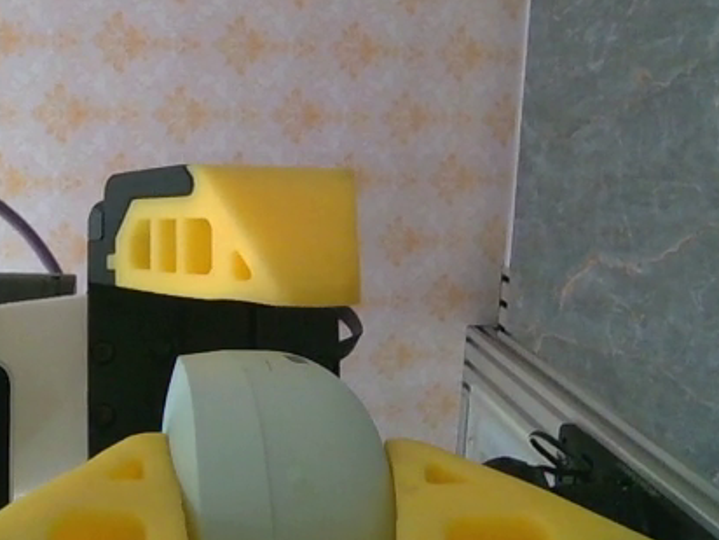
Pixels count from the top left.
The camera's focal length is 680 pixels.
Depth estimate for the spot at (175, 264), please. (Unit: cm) 13.8
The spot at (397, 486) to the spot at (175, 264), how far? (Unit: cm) 7.5
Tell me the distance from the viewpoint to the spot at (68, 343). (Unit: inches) 7.2
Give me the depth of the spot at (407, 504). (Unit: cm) 7.8
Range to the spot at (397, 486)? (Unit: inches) 3.2
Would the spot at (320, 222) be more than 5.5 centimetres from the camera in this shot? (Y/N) Y.
